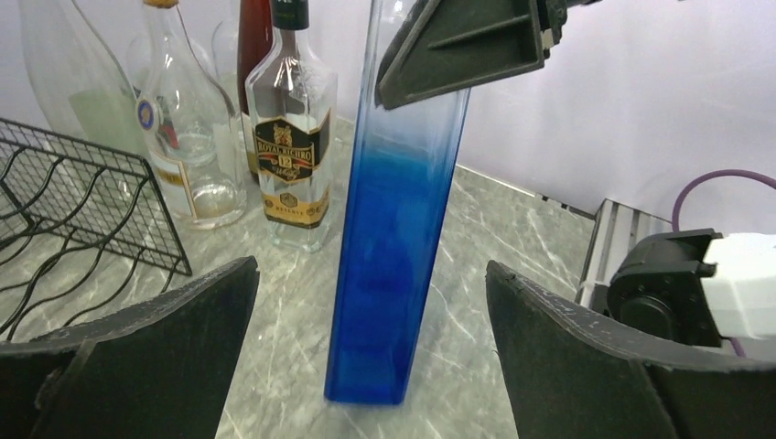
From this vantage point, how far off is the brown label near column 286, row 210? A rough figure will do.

The camera is 41 centimeters from the brown label near column 286, row 210.

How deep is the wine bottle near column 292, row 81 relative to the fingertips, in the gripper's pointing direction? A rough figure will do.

21 centimeters from the fingertips.

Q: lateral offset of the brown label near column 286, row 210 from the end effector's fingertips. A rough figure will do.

From here, 10 centimeters to the left.

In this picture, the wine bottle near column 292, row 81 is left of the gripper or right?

Looks like left.

